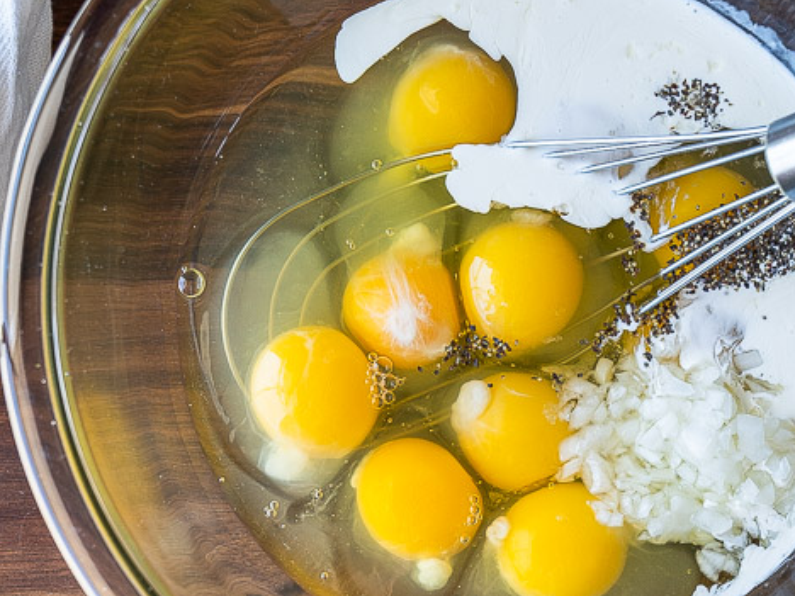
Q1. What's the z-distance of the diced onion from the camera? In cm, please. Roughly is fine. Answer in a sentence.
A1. The diced onion appears at a camera distance of 54 centimetres.

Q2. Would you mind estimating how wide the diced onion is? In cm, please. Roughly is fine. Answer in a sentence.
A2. For the diced onion, the width is 8 centimetres.

